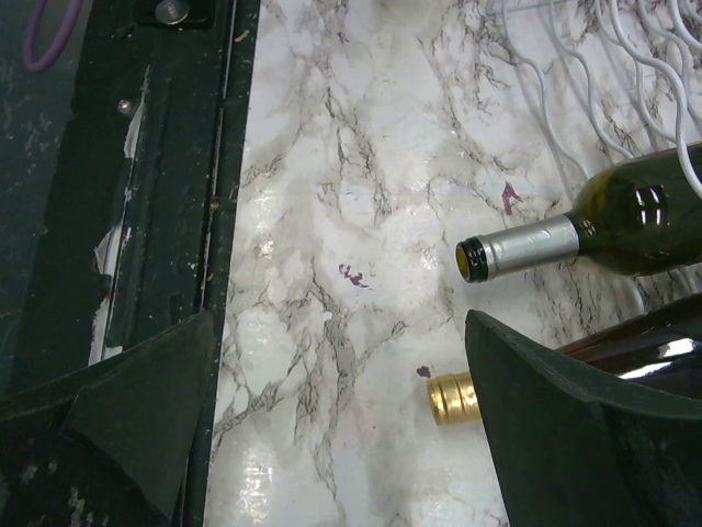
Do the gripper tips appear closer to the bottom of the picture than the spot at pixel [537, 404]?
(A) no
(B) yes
A
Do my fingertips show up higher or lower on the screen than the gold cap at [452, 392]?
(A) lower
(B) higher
B
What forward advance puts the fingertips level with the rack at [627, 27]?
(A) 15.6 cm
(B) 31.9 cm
B
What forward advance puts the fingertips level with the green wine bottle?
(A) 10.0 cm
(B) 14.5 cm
A
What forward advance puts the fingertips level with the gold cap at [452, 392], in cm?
2.2 cm
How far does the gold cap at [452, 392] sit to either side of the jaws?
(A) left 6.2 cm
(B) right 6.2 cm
B
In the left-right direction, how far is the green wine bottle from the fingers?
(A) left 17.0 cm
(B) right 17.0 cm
B
